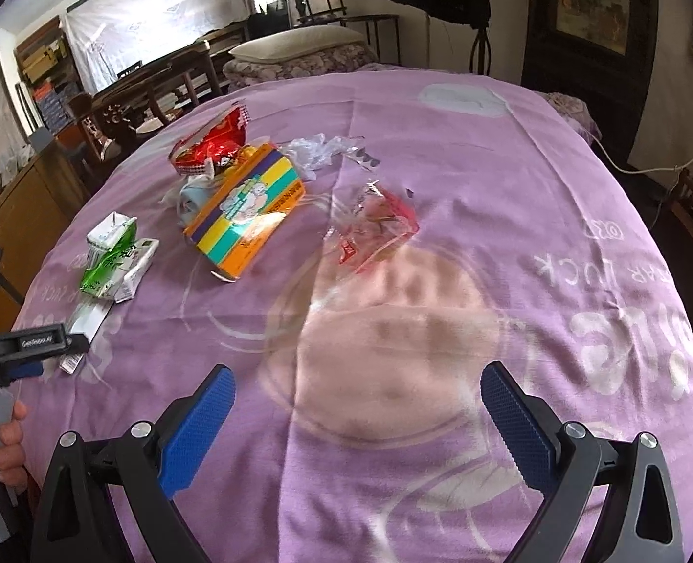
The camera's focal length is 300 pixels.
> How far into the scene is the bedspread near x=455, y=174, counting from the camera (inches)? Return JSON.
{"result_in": 10.4}
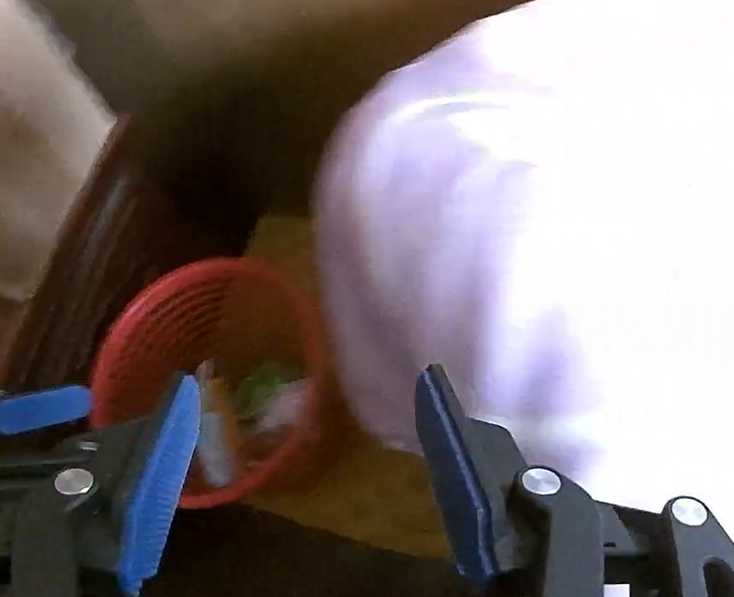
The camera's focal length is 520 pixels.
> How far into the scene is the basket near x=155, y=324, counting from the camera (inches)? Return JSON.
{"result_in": 18.3}
